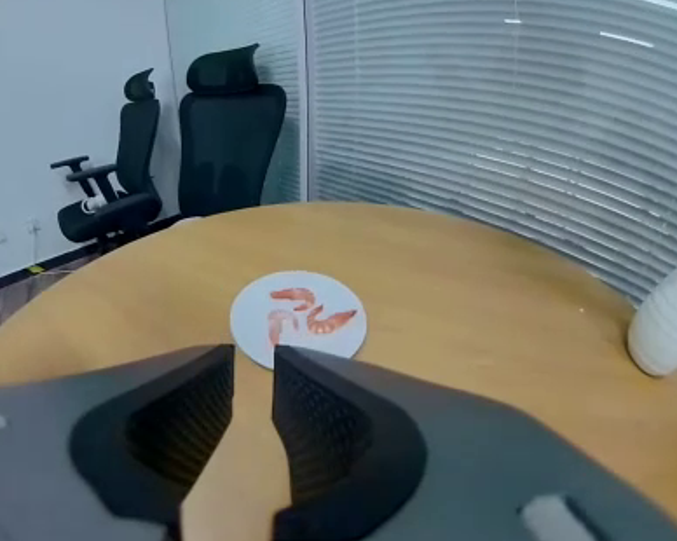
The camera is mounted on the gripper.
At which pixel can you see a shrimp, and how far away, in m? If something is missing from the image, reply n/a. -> <327, 323>, 0.297 meters
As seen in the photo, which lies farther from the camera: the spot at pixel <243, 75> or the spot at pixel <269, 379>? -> The spot at pixel <243, 75>
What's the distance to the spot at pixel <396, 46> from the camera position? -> 0.480 meters
